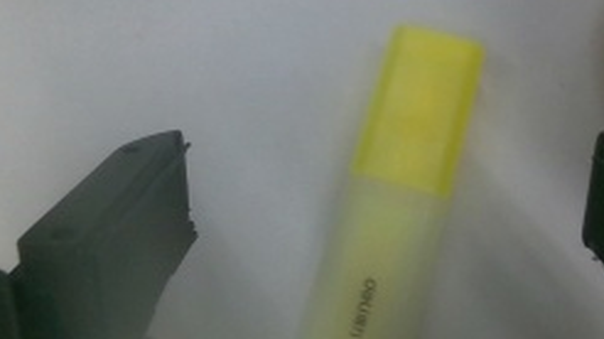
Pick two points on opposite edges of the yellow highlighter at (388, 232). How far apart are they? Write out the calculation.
Physical size ~ 2.3 cm
Edges: (337, 219), (437, 245)
Size in pixels = sqrt((437 - 337)**2 + (245 - 219)**2) = 103 px
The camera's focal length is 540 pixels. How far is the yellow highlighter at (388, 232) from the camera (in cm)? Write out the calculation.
Distance = focal length * physical size / size in pixels = 540 * 2.3 / 103 = 12.1 cm
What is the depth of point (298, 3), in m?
0.152
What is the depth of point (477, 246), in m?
0.131
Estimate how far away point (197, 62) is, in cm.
14.9
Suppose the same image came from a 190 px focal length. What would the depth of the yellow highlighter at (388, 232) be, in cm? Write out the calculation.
Distance = focal length * physical size / size in pixels = 190 * 2.3 / 103 = 4.2 cm
